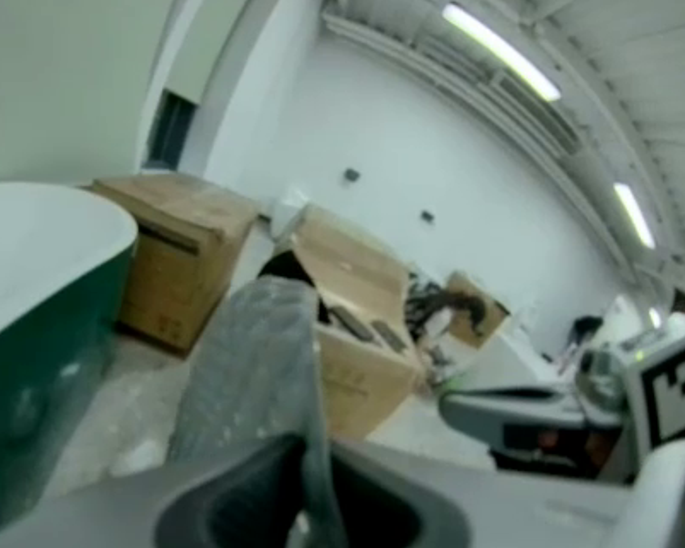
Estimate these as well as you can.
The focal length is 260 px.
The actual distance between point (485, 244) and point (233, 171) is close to 3175 mm.
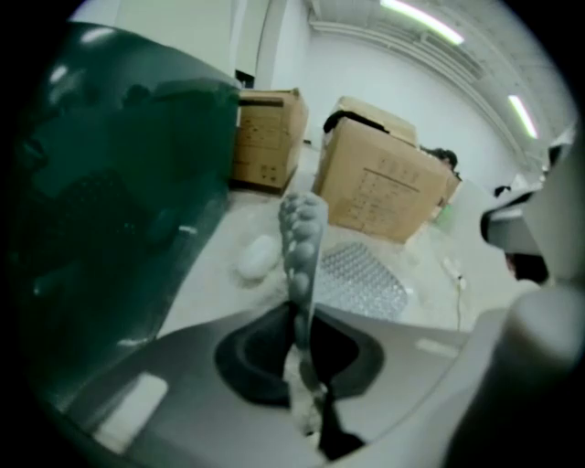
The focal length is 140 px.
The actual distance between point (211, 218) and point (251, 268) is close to 250 mm.
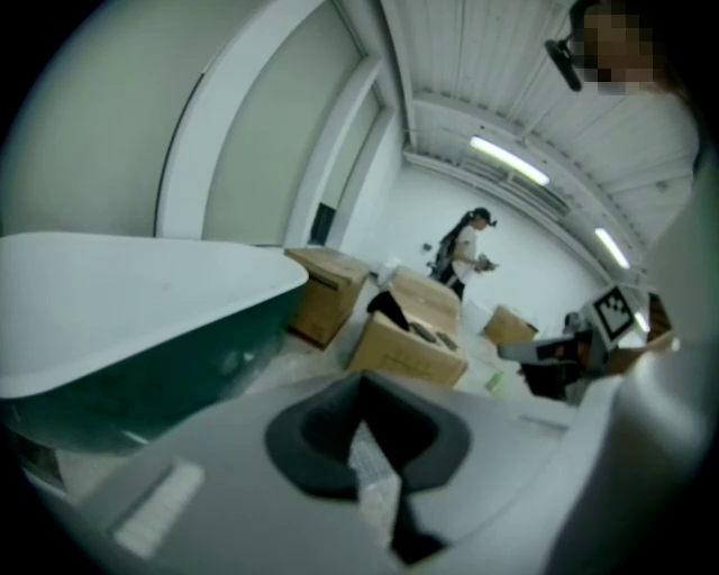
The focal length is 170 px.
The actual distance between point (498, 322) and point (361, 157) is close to 3439 mm.
